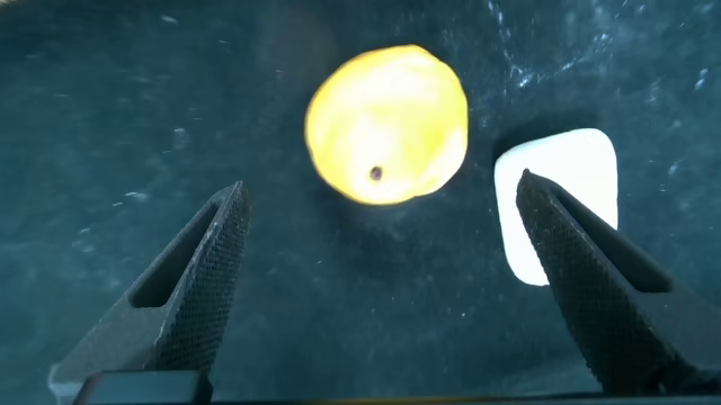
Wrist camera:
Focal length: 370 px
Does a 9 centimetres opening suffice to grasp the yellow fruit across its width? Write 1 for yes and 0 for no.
1
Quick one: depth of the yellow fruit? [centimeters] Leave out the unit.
12.3
